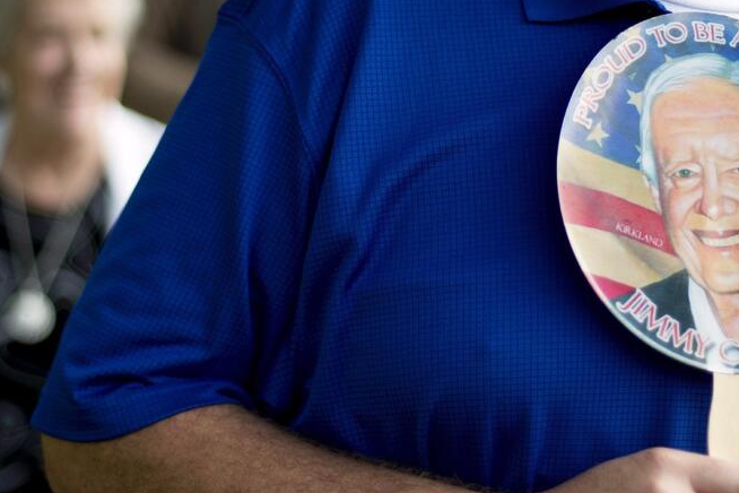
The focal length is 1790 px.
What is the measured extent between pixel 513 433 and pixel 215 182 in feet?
1.15

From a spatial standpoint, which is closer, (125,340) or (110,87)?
(125,340)

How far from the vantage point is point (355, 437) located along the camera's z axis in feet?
5.29

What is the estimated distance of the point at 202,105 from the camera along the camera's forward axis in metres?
1.65

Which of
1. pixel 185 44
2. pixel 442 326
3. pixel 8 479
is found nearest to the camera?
pixel 442 326

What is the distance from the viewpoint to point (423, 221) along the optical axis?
63.2 inches

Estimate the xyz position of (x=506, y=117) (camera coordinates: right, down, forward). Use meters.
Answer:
(0.13, -0.12, 1.63)

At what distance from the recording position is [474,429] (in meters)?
1.57

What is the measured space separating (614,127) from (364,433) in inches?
14.0

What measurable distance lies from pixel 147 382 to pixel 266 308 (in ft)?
0.42

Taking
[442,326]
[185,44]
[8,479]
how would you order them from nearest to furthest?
[442,326] < [8,479] < [185,44]

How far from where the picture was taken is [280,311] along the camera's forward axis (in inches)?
64.6

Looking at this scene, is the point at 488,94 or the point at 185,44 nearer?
the point at 488,94

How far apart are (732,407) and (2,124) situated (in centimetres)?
237

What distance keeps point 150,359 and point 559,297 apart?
369mm

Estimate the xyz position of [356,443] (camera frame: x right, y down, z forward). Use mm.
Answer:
(-12, 177, 1613)

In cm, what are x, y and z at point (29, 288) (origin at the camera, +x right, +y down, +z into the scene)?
(-64, 8, 338)

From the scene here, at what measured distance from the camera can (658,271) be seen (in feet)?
5.20

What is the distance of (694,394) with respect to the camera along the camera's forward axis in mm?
1598

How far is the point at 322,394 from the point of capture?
63.8 inches

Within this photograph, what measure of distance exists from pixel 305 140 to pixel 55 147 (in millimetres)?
2074

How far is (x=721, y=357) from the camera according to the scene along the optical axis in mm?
1581

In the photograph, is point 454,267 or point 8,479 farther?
point 8,479
